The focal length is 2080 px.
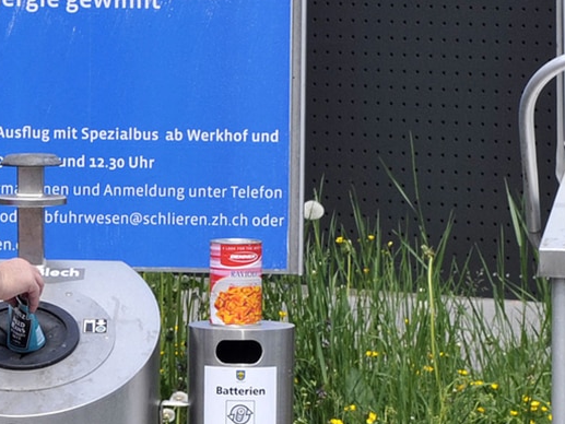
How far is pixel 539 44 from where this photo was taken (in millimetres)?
7482

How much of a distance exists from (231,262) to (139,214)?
0.91 meters

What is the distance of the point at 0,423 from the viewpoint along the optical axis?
3700 mm

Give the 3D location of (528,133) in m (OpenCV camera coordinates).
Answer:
(0.51, -0.16, 4.30)

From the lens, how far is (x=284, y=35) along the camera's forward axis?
16.1 feet

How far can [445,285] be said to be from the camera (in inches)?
240

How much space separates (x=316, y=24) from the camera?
771 cm

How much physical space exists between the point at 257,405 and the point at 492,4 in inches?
149

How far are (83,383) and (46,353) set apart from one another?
0.33ft

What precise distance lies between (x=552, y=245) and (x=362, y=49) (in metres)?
3.67

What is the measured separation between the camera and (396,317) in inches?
226

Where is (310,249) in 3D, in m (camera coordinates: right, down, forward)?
(0.08, 0.11, 5.84)

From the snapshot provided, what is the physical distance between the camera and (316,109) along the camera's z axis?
773 cm

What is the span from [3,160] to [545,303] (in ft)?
7.12

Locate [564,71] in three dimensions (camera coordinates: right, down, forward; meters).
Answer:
(0.58, -0.29, 4.26)

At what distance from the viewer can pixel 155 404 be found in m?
3.84

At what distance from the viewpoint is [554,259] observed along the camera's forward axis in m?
4.03
